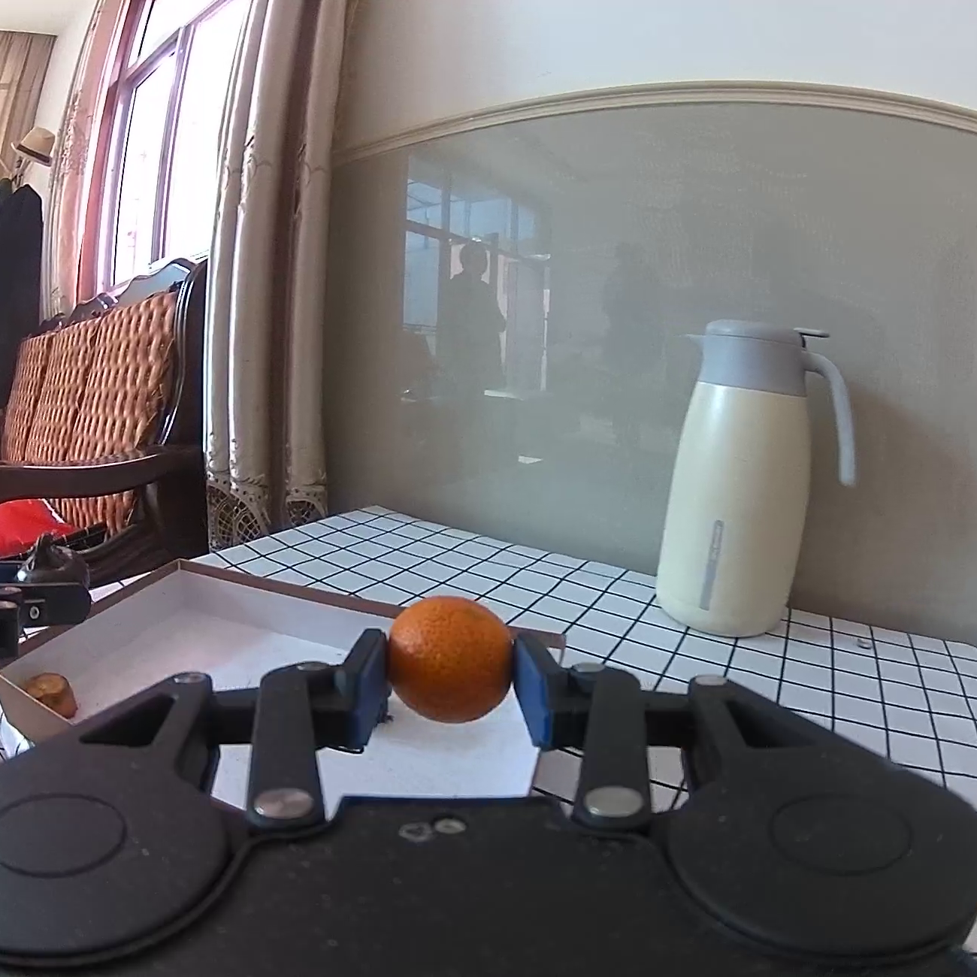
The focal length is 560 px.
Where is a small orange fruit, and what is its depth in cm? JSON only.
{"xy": [449, 645], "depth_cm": 13.0}
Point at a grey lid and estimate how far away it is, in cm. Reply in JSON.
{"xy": [725, 327], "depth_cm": 42.2}
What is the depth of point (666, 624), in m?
0.483
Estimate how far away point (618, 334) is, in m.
0.594
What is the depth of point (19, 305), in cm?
167.4
